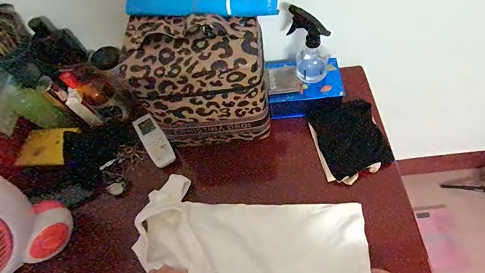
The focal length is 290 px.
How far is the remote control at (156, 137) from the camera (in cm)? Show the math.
Edges: (141, 117), (168, 165)
True span across the line of sight ~ 13.0 cm
Apparent span = sqrt((168 - 141)**2 + (165 - 117)**2) = 55 px
Depth = focal length * true span / apparent span = 290 * 13.0 / 55 = 68.5 cm
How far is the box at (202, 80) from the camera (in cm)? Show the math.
Edges: (116, 72), (264, 72)
True span across the line of sight ~ 30.1 cm
Apparent span = 264 - 116 = 148 px
Depth = focal length * true span / apparent span = 290 * 30.1 / 148 = 59.0 cm
